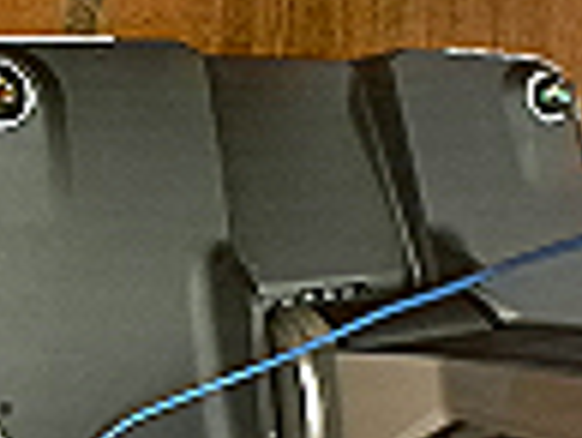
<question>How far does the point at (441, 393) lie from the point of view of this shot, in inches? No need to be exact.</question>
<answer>That's 11in.</answer>
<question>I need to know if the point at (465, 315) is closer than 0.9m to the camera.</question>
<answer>yes</answer>
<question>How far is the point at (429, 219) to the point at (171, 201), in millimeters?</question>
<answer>roughly 241mm</answer>
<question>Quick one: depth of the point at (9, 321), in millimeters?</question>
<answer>Looks like 359mm.</answer>
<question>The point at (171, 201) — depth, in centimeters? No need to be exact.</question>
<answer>Depth: 42cm.</answer>
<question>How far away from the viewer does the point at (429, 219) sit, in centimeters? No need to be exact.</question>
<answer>Looks like 52cm.</answer>
